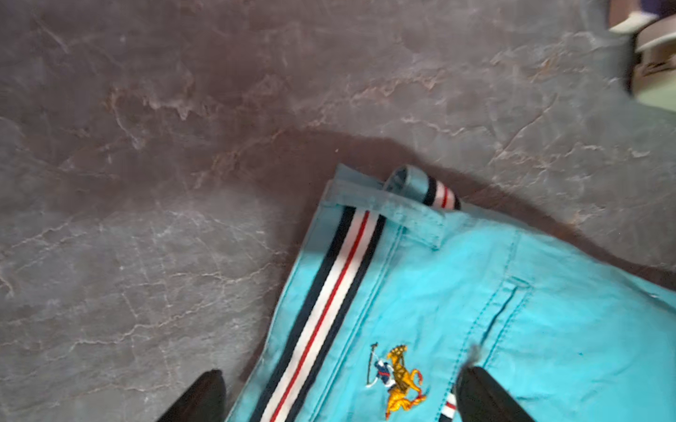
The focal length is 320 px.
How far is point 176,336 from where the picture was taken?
16.1 centimetres

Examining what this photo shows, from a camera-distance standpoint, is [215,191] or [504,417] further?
[215,191]

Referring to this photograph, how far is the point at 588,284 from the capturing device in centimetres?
15.7

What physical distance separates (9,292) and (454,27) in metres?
0.252

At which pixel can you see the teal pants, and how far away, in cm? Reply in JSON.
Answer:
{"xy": [530, 339], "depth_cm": 15.6}

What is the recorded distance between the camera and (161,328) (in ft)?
0.525

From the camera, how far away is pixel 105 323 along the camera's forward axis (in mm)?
157

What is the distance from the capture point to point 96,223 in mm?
154

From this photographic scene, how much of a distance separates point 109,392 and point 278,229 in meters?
0.111

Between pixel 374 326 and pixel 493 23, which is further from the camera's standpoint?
pixel 493 23

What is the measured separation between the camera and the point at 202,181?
15.8 cm

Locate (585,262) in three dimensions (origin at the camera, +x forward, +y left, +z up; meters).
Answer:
(0.158, -0.125, -0.024)

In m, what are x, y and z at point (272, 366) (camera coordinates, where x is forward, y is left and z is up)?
(0.151, 0.031, -0.068)

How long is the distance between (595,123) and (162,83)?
0.234 metres

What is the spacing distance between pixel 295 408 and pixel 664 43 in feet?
0.842

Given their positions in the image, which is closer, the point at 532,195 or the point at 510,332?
the point at 510,332

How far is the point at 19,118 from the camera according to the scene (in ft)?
0.485

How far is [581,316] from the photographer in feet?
0.516
